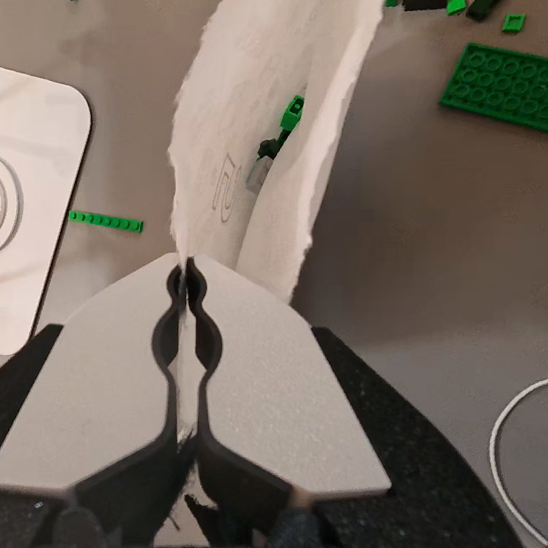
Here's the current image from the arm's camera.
the spot at pixel [526, 436] distance from viewpoint: 10.1in
Euclidean distance the spot at pixel [263, 382] to the spot at pixel [411, 547]: 1.3in
viewer distance to the spot at pixel [322, 329]: 3.9in
measured depth of the spot at pixel [490, 542]: 2.5in
the spot at pixel [263, 382] vs the spot at pixel [411, 547] closest: the spot at pixel [411, 547]
nearer of the spot at pixel [134, 287] and the spot at pixel [57, 114]: the spot at pixel [134, 287]
